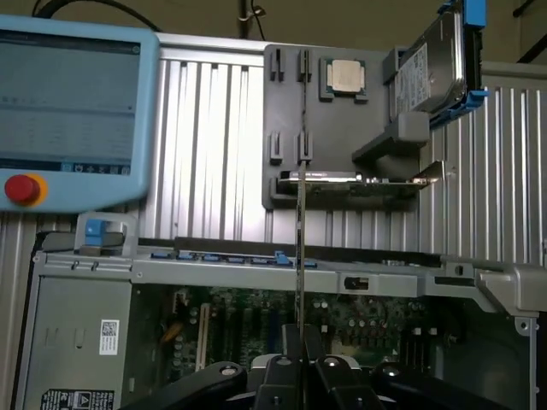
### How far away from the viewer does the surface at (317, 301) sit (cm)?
It's about 40.9 centimetres away.

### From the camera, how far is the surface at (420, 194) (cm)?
45.5 centimetres, roughly.

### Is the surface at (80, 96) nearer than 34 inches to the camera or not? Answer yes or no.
yes

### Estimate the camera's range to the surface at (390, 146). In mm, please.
It's roughly 347 millimetres from the lens.

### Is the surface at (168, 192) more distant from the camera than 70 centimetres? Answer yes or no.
no

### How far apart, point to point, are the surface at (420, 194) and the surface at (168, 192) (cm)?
I'd say 33.3 centimetres.

